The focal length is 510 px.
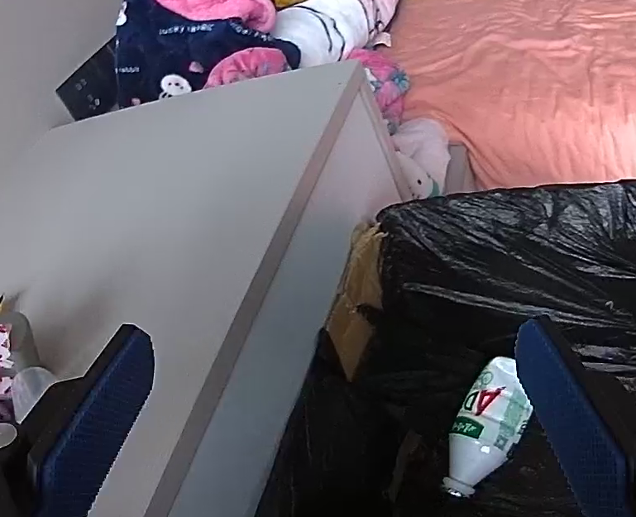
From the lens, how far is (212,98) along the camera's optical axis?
47.6 cm

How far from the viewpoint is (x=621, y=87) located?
0.67 metres

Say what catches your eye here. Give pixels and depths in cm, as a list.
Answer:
- white plastic drink bottle [488, 421]: 43.0 cm

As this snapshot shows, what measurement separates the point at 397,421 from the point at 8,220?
1.500 feet

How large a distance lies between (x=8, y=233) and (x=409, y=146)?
55.0 centimetres

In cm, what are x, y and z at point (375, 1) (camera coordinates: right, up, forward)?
(11.3, 50.2, 89.9)

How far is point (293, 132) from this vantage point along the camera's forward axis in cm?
37.5

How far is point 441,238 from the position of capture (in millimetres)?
406

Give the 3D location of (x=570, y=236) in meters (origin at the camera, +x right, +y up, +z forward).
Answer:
(0.194, 0.013, 0.356)

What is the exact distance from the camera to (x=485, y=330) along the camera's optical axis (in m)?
0.46

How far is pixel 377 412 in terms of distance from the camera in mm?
407

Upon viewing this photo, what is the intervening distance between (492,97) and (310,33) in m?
0.32

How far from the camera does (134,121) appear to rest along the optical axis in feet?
1.72

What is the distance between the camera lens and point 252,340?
28.9 cm

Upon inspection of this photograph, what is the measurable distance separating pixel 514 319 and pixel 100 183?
0.41m

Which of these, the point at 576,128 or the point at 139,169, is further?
the point at 576,128

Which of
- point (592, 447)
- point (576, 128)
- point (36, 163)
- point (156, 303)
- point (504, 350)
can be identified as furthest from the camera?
point (576, 128)

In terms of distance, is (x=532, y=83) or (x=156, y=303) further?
(x=532, y=83)
